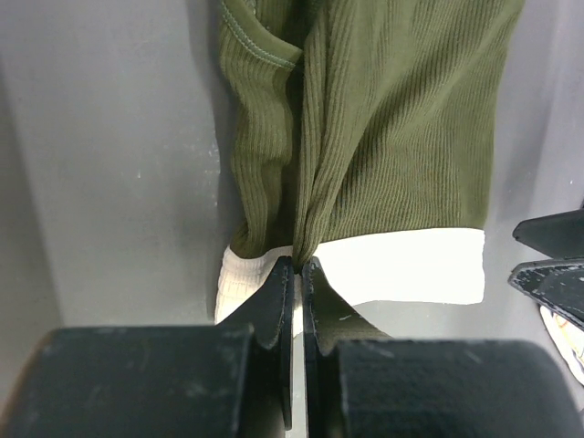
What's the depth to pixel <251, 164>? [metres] Roughly 0.126 metres.
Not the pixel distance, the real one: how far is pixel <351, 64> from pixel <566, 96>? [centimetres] Roughly 20.7 centimetres.
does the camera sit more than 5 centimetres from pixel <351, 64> Yes.
